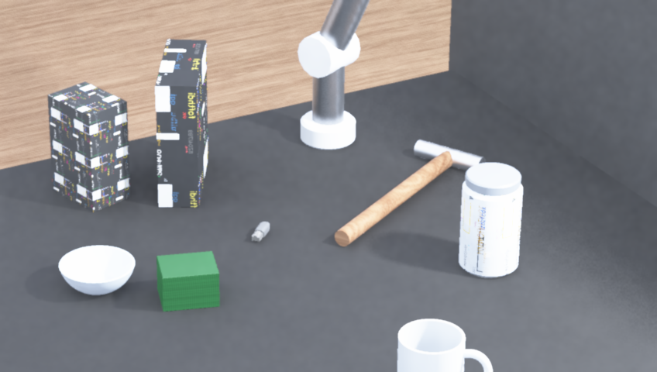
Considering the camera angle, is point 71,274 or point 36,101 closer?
point 71,274

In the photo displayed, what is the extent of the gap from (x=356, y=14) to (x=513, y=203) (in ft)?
1.484

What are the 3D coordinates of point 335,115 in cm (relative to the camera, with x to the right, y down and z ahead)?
(1.1, -10.8, 312.1)

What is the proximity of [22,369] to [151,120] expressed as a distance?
84.23 inches

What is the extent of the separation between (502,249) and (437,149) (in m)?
0.361

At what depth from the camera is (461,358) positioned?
8.064 ft

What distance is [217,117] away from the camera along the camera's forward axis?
15.356ft

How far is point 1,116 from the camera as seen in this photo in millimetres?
4669

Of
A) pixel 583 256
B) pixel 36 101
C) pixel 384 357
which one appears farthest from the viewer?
pixel 36 101

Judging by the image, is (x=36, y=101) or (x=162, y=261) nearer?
(x=162, y=261)

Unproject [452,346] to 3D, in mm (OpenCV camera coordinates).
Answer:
(154, 199, 2502)

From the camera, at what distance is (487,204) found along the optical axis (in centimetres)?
272.2

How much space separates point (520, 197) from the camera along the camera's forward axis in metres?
2.740

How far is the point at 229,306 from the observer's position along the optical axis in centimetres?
270.2

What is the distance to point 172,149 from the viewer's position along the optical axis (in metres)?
2.909

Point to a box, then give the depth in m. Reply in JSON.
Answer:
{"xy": [187, 281], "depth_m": 2.673}

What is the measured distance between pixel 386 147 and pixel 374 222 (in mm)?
270

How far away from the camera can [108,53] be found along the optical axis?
5.001m
